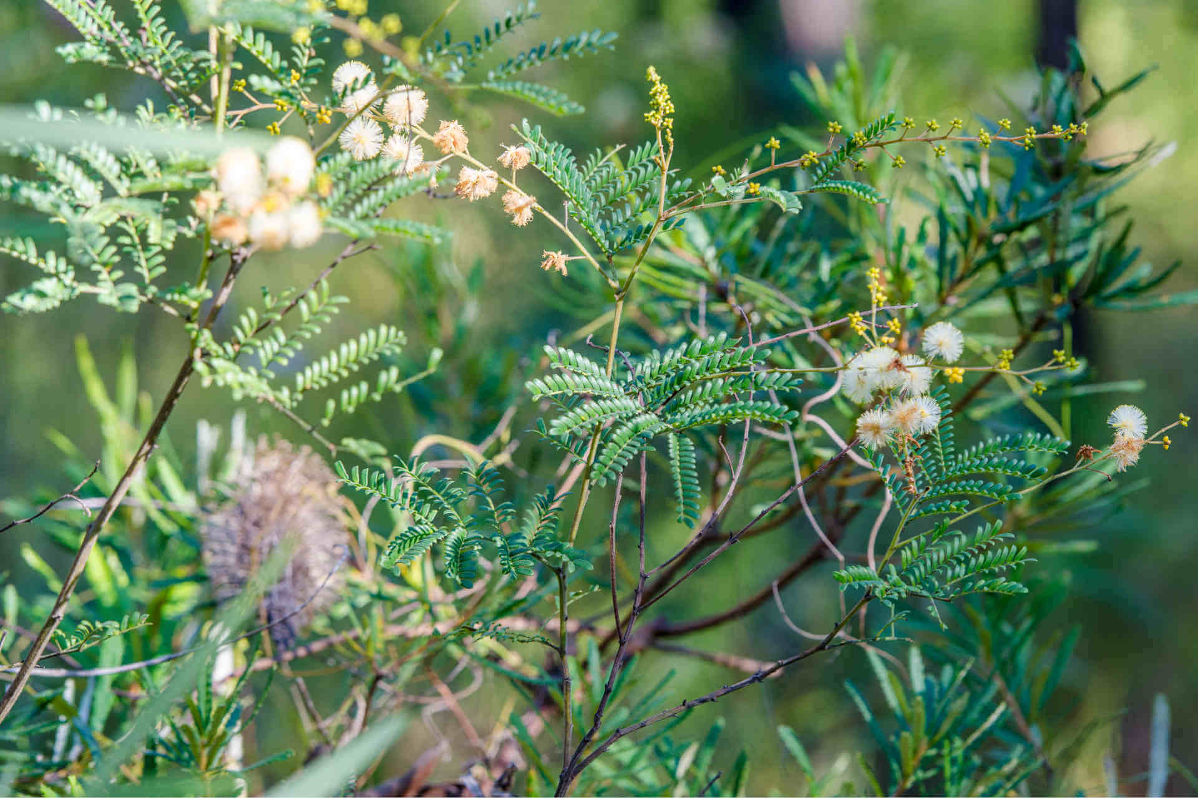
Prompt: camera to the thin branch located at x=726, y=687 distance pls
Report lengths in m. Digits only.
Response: 0.221

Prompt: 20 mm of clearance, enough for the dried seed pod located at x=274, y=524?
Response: nope

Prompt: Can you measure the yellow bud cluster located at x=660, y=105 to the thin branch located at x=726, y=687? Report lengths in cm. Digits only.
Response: 13.6

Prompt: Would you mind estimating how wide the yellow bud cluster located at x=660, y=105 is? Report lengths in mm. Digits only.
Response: 7

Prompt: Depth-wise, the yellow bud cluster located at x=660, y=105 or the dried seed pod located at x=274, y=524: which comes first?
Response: yellow bud cluster

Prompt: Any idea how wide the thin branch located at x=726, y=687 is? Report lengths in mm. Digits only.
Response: 2

